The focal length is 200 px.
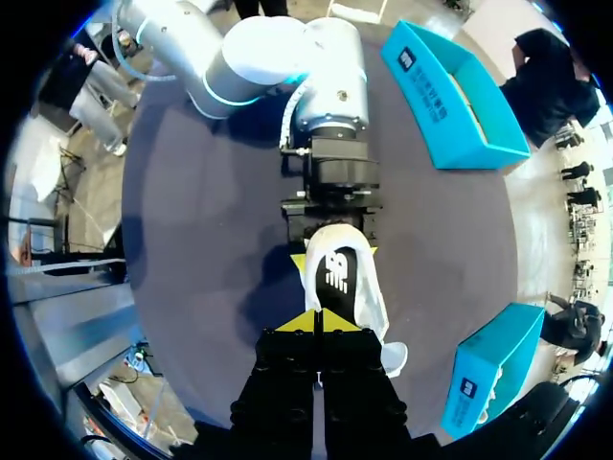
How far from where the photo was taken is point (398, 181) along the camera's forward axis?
33.8 centimetres

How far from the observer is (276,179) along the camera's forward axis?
304mm

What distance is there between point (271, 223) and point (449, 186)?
0.367 meters

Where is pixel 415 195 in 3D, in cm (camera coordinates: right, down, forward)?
(17.8, -7.6, 34.2)

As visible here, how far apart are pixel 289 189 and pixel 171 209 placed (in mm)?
209

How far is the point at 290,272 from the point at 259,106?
302mm

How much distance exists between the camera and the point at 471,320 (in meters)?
0.355

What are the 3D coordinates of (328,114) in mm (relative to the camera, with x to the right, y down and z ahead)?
(9, -138, 200)

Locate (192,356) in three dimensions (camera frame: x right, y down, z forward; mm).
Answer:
(-229, 219, 261)

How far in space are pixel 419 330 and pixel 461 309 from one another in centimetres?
12.6

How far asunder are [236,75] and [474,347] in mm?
643

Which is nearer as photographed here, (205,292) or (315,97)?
(315,97)

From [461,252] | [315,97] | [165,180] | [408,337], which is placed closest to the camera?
[315,97]

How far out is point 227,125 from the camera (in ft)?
0.970

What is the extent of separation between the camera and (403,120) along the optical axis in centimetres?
35.1

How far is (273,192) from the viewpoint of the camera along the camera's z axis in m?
0.303

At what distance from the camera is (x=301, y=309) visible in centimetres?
29.8

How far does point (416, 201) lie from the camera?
0.341 meters

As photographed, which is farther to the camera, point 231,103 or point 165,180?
point 165,180

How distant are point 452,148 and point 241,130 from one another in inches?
15.05

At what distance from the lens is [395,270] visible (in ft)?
1.071

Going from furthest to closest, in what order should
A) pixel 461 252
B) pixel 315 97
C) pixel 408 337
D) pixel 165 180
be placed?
1. pixel 461 252
2. pixel 408 337
3. pixel 165 180
4. pixel 315 97

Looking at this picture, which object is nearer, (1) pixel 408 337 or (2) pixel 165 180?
(2) pixel 165 180
